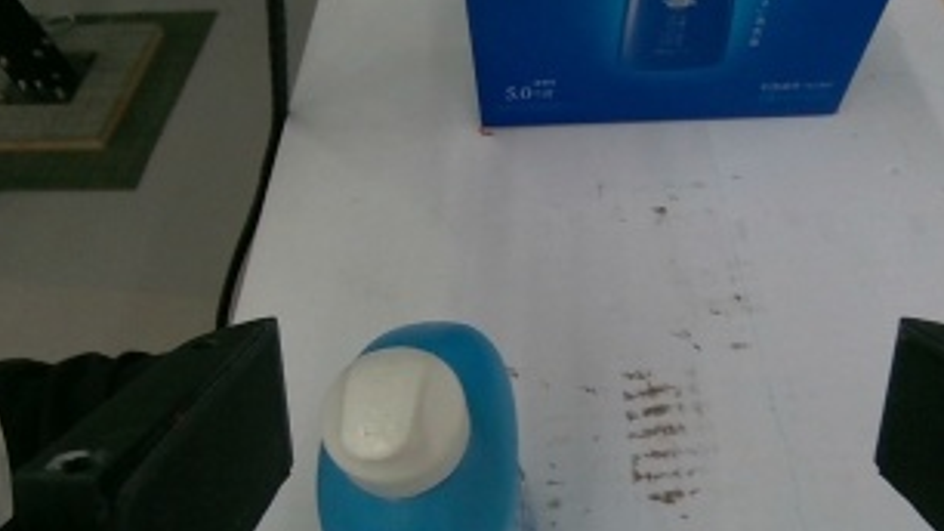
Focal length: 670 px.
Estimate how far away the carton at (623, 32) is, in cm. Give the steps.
True size: about 24.0 cm
Endpoints: (473, 32), (871, 32)
Size in the image = 871 - 473 = 398 px
Depth = focal length * true size / size in the image = 670 * 24.0 / 398 = 40.4 cm
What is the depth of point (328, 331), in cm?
38.5
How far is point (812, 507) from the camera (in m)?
0.32
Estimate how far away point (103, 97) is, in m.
1.45
